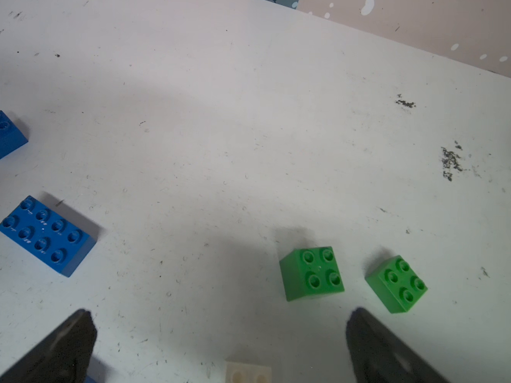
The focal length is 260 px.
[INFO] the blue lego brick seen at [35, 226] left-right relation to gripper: Left
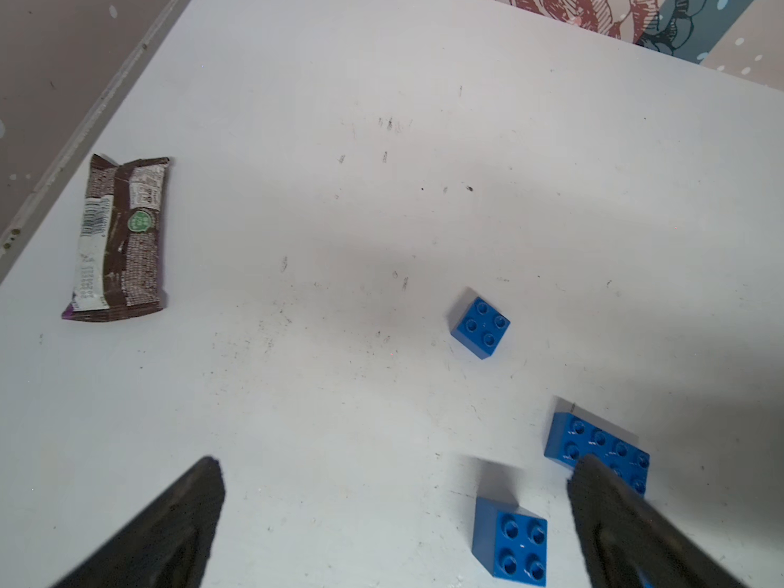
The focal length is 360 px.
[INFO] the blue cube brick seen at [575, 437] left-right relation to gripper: Right
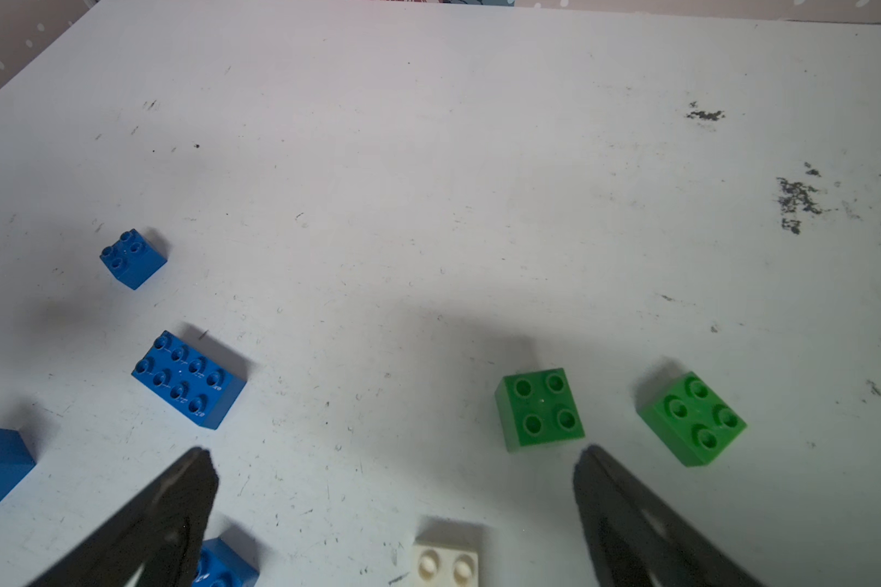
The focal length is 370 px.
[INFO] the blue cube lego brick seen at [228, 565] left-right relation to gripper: Left
